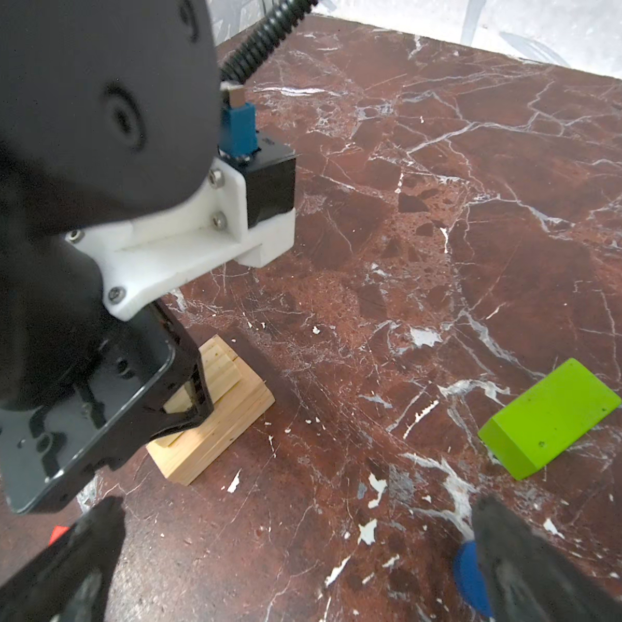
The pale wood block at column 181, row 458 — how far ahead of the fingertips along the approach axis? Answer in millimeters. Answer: Roughly 85 mm ahead of the tips.
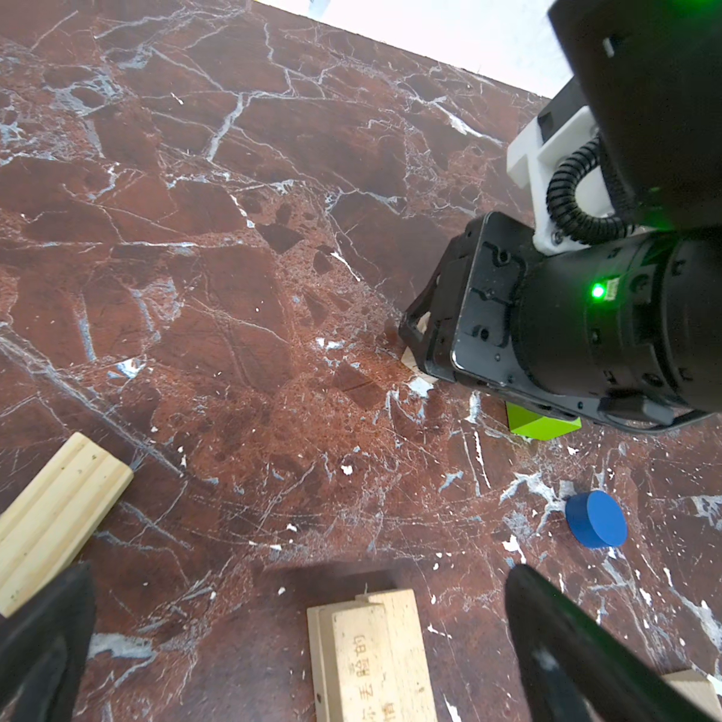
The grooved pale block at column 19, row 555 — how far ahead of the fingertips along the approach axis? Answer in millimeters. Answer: Roughly 44 mm ahead of the tips.
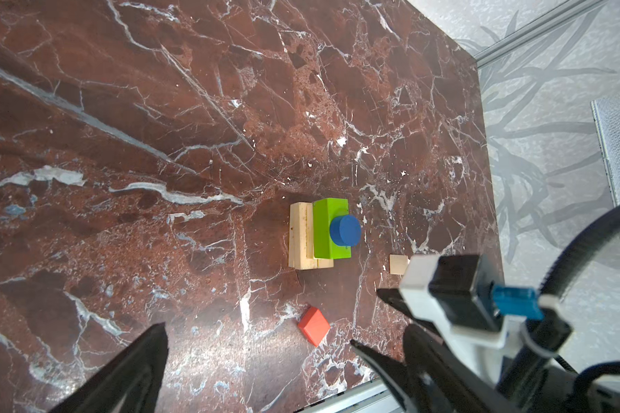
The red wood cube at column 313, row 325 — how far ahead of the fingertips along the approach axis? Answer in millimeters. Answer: Roughly 133 mm ahead of the tips.
